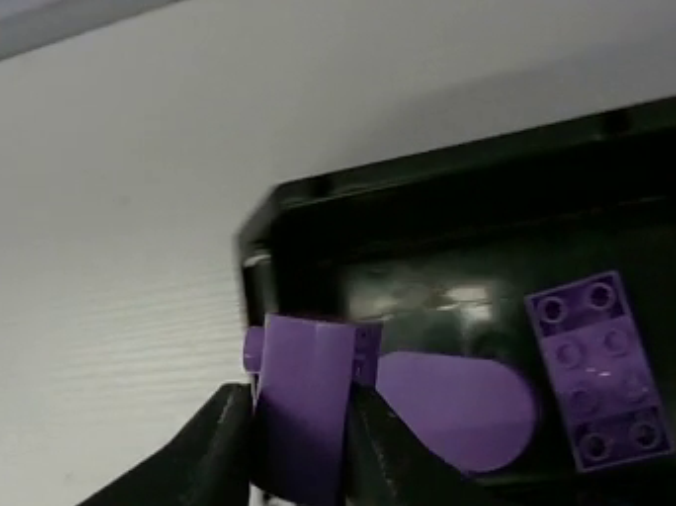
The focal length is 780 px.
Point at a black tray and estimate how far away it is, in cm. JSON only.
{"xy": [501, 165], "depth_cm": 23.1}
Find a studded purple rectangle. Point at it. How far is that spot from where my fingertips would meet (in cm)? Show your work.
Where the fingertips would meet: pixel (295, 402), depth ≈ 14.9 cm
Studded purple rectangle: pixel (597, 372), depth ≈ 26.0 cm
Forward = object depth - fingertip depth = 26.0 - 14.9 = 11.1 cm
Right of the fingertips ≈ 10.1 cm
Down from the fingertips ≈ 0.6 cm
Total distance = sqrt(forward^2 + right^2 + down^2) = sqrt(11.1^2 + 10.1^2 + 0.6^2) = 15.0 cm
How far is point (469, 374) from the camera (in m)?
0.267
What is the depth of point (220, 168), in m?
0.352
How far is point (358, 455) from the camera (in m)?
0.119
